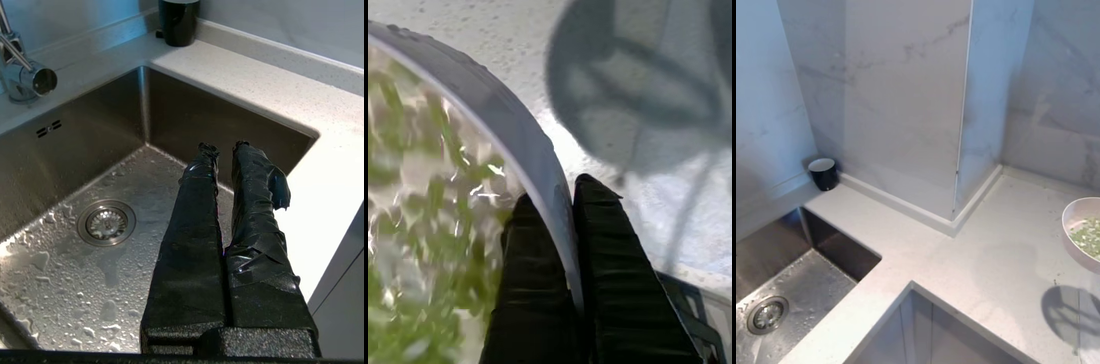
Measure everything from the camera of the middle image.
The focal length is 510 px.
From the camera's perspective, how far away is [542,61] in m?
0.360

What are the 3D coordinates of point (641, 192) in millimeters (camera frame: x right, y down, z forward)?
(64, 8, 358)

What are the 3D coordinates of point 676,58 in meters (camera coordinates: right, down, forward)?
(0.081, -0.079, 0.336)

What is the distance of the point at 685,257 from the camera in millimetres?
361

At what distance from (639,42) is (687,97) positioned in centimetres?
4.8

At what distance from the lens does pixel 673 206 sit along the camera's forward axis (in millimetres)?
354

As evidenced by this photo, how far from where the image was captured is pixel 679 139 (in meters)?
0.345

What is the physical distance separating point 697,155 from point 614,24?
0.103m

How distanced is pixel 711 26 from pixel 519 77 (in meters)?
0.131

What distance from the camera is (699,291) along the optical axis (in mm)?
371

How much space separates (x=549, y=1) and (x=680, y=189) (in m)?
0.155

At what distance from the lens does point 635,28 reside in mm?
340

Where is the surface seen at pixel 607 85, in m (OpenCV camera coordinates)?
(0.039, -0.065, 0.352)

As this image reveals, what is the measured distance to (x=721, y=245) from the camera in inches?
13.85

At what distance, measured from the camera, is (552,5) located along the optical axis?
1.147ft

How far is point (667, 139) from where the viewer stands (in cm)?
34.8
